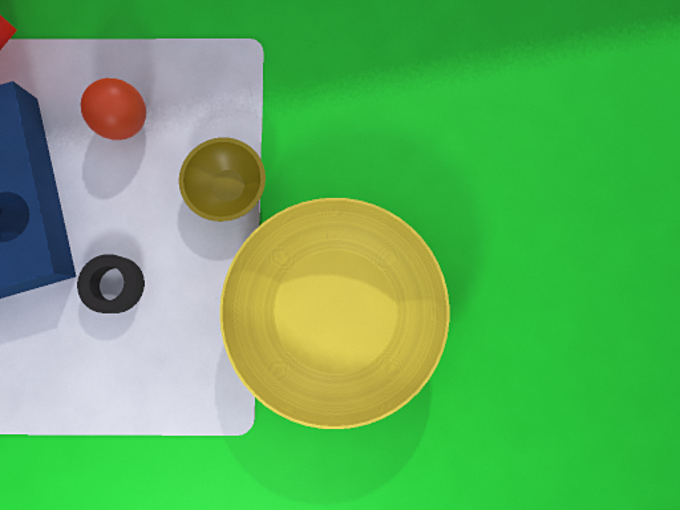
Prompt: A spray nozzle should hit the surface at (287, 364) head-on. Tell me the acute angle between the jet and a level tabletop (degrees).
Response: 50

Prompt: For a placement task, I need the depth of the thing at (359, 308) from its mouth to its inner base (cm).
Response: 5

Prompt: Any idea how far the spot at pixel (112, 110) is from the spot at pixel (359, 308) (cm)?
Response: 29

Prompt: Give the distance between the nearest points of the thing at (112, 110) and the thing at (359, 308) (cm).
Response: 16

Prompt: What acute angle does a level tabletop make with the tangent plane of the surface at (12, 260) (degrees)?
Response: 0

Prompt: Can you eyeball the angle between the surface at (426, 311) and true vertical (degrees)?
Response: 40

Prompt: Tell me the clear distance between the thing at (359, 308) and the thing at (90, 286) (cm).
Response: 9

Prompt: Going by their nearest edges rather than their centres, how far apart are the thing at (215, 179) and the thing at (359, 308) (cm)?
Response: 3

